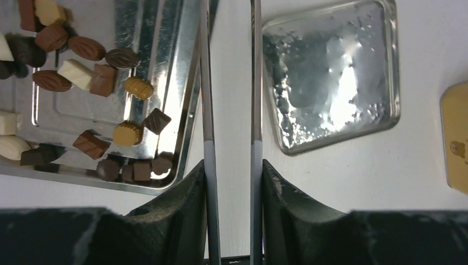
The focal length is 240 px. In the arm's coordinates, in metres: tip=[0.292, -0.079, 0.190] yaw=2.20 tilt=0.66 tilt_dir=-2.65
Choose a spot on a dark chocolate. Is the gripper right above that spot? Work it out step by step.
Dark chocolate: at (157, 121)
Where the gripper would land: (221, 117)
Offset right in the picture ≈ -0.083 m
Offset up in the picture ≈ 0.000 m
Picture right, in the arm's axes = (cos(yaw), sin(yaw)) = (cos(2.20), sin(2.20)) = (-0.589, 0.808)
Picture up, in the arm's axes = (-sin(yaw), cos(yaw)) = (-0.808, -0.589)
Move = offset right × picture right + offset up × picture up = -0.083 × (-0.589, 0.808) + 0.000 × (-0.808, -0.589) = (0.049, -0.067) m
Target = tip + move = (0.292, -0.079) + (0.049, -0.067) = (0.341, -0.146) m
Length of the move = √(0.049² + (-0.067)²) = 0.083 m
Lined up (within 0.02 m)? 0.083 ≥ 0.02, so no
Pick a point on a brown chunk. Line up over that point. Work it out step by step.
Brown chunk: at (93, 146)
Where the gripper would land: (221, 117)
Offset right in the picture ≈ -0.162 m
Offset up in the picture ≈ -0.028 m
Picture right, in the arm's axes = (cos(yaw), sin(yaw)) = (cos(2.20), sin(2.20)) = (-0.589, 0.808)
Picture up, in the arm's axes = (-sin(yaw), cos(yaw)) = (-0.808, -0.589)
Move = offset right × picture right + offset up × picture up = -0.162 × (-0.589, 0.808) + (-0.028) × (-0.808, -0.589) = (0.118, -0.114) m
Target = tip + move = (0.292, -0.079) + (0.118, -0.114) = (0.410, -0.193) m
Length of the move = √(0.118² + (-0.114)²) = 0.164 m
Lined up already (within 0.02 m)? 0.164 ≥ 0.02, so no
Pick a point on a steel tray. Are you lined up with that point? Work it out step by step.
Steel tray: at (330, 75)
Where the gripper would land: (221, 117)
Offset right in the picture ≈ 0.148 m
Offset up in the picture ≈ 0.054 m
Picture right, in the arm's axes = (cos(yaw), sin(yaw)) = (cos(2.20), sin(2.20)) = (-0.589, 0.808)
Picture up, in the arm's axes = (-sin(yaw), cos(yaw)) = (-0.808, -0.589)
Move = offset right × picture right + offset up × picture up = 0.148 × (-0.589, 0.808) + 0.054 × (-0.808, -0.589) = (-0.131, 0.088) m
Target = tip + move = (0.292, -0.079) + (-0.131, 0.088) = (0.161, 0.009) m
Length of the move = √((-0.131)² + 0.088²) = 0.158 m
Lined up (within 0.02 m)? 0.158 ≥ 0.02, so no
